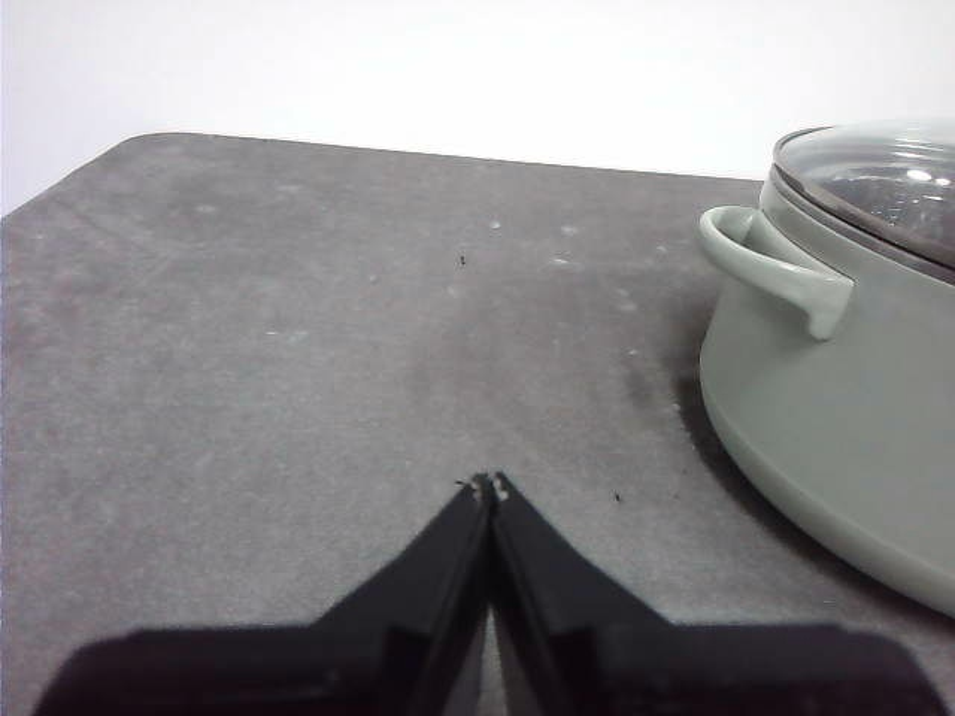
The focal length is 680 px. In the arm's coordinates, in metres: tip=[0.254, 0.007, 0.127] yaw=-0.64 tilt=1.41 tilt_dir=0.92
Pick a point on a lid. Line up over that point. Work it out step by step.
Lid: at (881, 175)
Where the gripper would land: below the image
Offset right in the image ≈ 0.205 m
Offset up in the image ≈ 0.256 m
Image right, in the arm's axes = (cos(yaw), sin(yaw)) = (cos(-0.64), sin(-0.64)) = (0.802, -0.597)
Image up, in the arm's axes = (-sin(yaw), cos(yaw)) = (0.597, 0.802)
Move = offset right × image right + offset up × image up = 0.205 × (0.802, -0.597) + 0.256 × (0.597, 0.802) = (0.317, 0.083) m
Goal = tip + move = (0.254, 0.007) + (0.317, 0.083) = (0.571, 0.090) m
Distance to move = √(0.317² + 0.083²) = 0.328 m
Lined up before moving (within 0.02 m)? 0.328 ≥ 0.02, so no
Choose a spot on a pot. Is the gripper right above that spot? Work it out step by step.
Pot: at (827, 358)
Where the gripper would land: below the image
Offset right in the image ≈ 0.130 m
Offset up in the image ≈ 0.120 m
Image right, in the arm's axes = (cos(yaw), sin(yaw)) = (cos(-0.64), sin(-0.64)) = (0.802, -0.597)
Image up, in the arm's axes = (-sin(yaw), cos(yaw)) = (0.597, 0.802)
Move = offset right × image right + offset up × image up = 0.130 × (0.802, -0.597) + 0.120 × (0.597, 0.802) = (0.176, 0.019) m
Goal = tip + move = (0.254, 0.007) + (0.176, 0.019) = (0.430, 0.026) m
Distance to move = √(0.176² + 0.019²) = 0.177 m
Lined up (within 0.02 m)? 0.177 ≥ 0.02, so no
